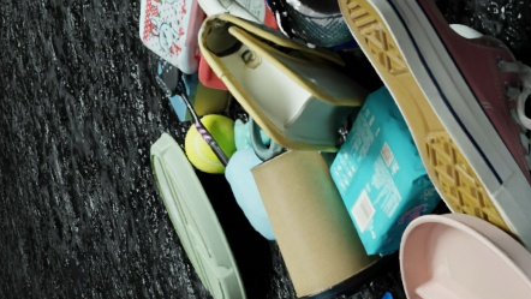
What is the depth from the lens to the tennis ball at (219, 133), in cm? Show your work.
Edges: (209, 114), (209, 173)
Real size across the view ≈ 6.5 cm
Size in pixels = 173 − 114 = 59 px
Focal length ≈ 1100 px
Depth = focal length × real size ÷ size in pixels = 1100 × 6.5 ÷ 59 = 121.2 cm
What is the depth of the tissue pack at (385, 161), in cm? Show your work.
Edges: (370, 93), (425, 214)
Real size across the view ≈ 10.7 cm
Size in pixels = √((425 − 370)² + (214 − 93)²) = 133 px
Depth = focal length × real size ÷ size in pixels = 1100 × 10.7 ÷ 133 = 88.5 cm
